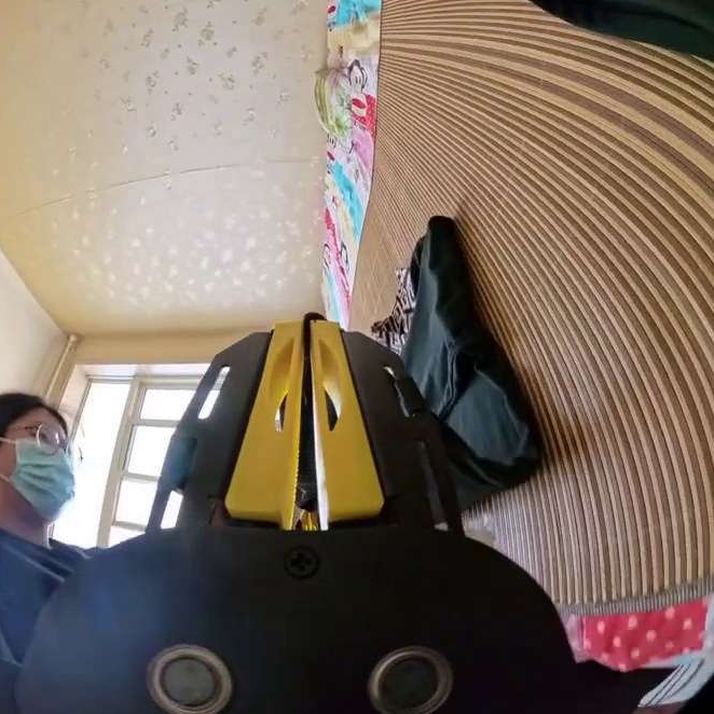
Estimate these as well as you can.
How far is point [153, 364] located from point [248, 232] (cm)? 127.7 cm
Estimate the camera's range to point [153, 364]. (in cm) 192.0 cm
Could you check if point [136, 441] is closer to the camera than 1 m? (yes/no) no
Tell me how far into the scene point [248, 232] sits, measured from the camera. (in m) 1.485 m
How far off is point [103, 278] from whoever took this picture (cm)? 149.2 cm
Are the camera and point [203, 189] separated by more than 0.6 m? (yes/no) yes
